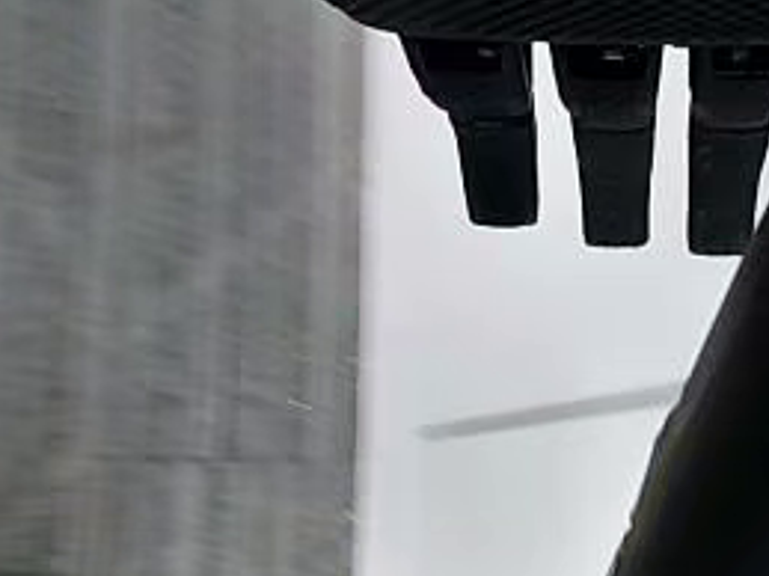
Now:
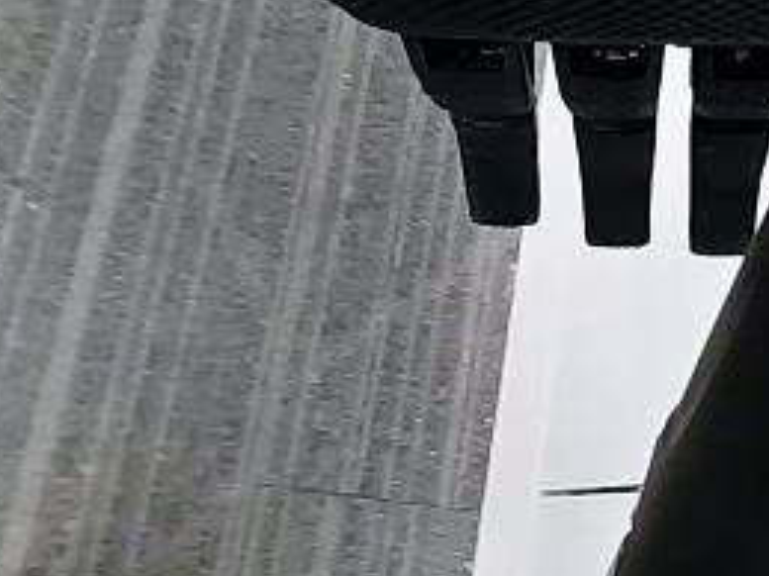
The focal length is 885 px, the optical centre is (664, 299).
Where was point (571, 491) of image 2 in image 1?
[452, 428]
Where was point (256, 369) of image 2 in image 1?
[74, 331]
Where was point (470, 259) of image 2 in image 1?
[306, 184]
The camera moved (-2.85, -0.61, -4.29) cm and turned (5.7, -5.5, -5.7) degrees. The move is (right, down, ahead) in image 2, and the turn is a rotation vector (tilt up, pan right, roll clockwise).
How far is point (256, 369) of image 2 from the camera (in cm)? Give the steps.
Same point in image 1: (74, 331)
Lens distortion: small
With the camera's turn undone = (74, 331) rotated by (-5.7, 5.5, 5.7) degrees = (182, 363)
Parallax in x = 182 - 256 = -74 px
Pixels from centre = 182 - 664 = -482 px
Depth = (focal length * move right - pixels from centre * move ahead) / parallax = (885 * (-2.85) - (-482) * (-4.29)) / (-74) = (-2522.25 - 2067.78) / (-74) = -4590.03 / (-74) = 62.0 cm
